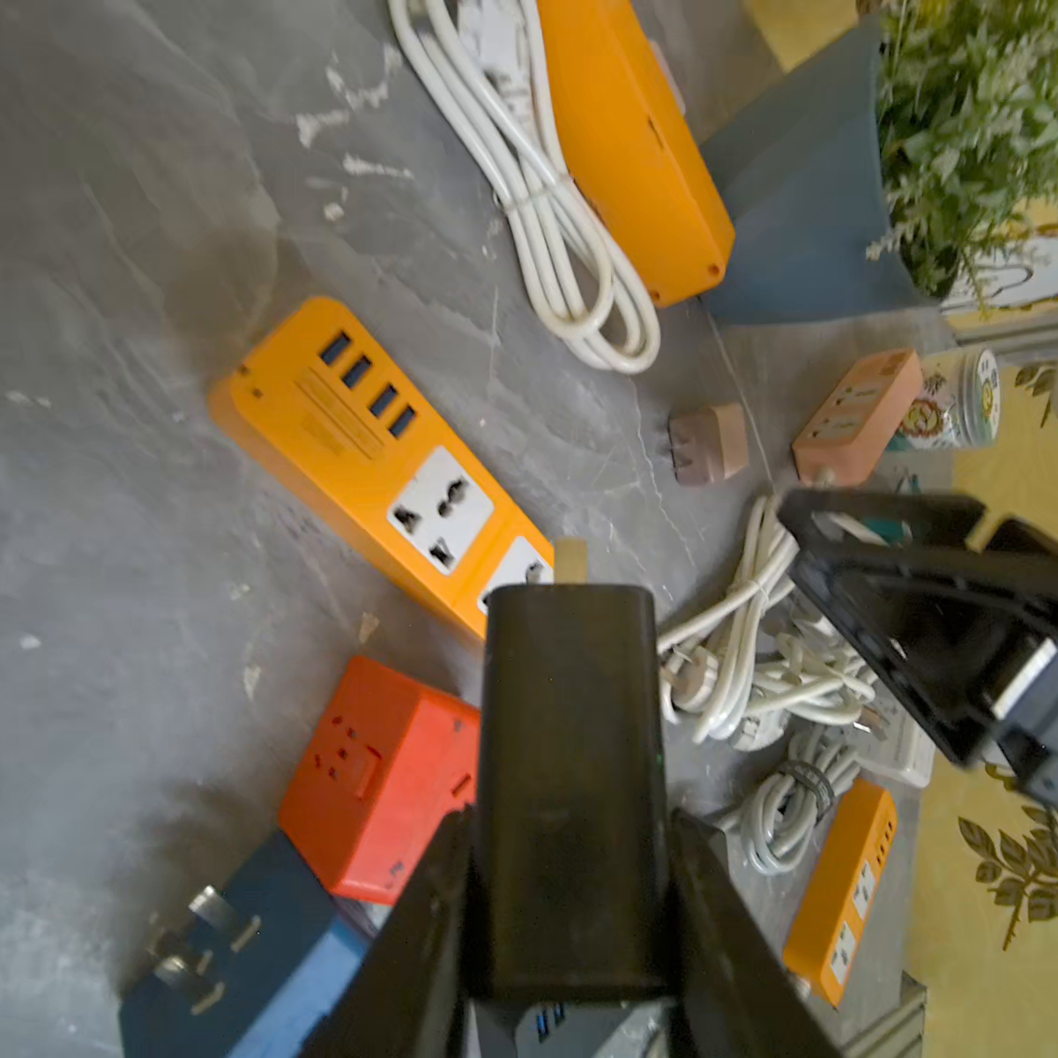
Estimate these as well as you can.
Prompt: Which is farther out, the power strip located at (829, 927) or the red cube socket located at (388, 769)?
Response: power strip

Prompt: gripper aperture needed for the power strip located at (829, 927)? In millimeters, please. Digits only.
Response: 58

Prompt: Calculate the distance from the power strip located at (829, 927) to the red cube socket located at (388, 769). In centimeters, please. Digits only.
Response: 44.0

